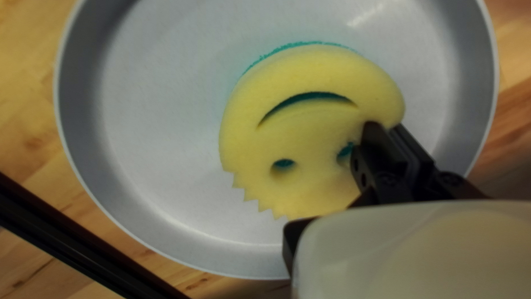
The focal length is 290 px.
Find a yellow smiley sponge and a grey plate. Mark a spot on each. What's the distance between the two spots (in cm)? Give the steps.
Yellow smiley sponge: pixel (307, 95), depth ≈ 14.7 cm
Grey plate: pixel (157, 55), depth ≈ 16.6 cm
Difference in the image plane ≈ 8.6 cm
Depth difference = 16.6 - 14.7 = 1.9 cm
Distance = √(difference in the image plane² + depth difference²) = √(8.6² + 1.9²) = 8.8 cm
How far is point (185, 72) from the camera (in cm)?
17.2
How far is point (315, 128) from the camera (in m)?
0.149
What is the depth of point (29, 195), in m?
0.218
